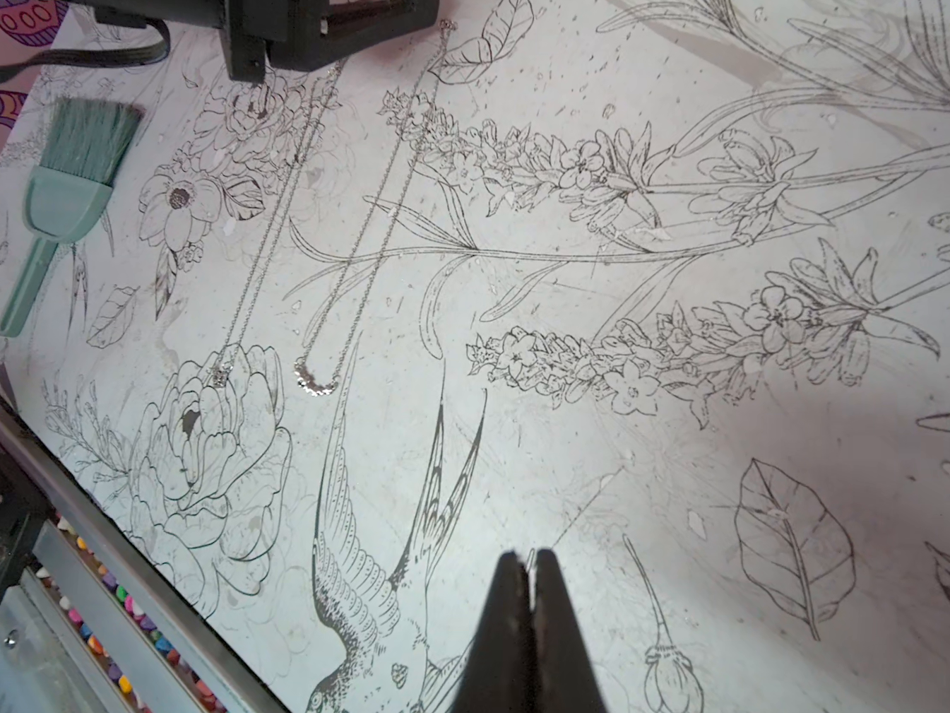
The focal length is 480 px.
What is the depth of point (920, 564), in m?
0.143
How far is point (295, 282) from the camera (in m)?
0.274
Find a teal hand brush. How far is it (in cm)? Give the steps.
Pixel: (92, 133)
Endpoints: (8, 337), (102, 102)
Span in the image = √((102 - 8)² + (337 - 102)²) = 253 px
Physical span ≈ 19.1 cm
Depth = focal length × physical span / span in the image = 480 × 19.1 / 253 = 36.2 cm
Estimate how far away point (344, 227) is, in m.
0.268
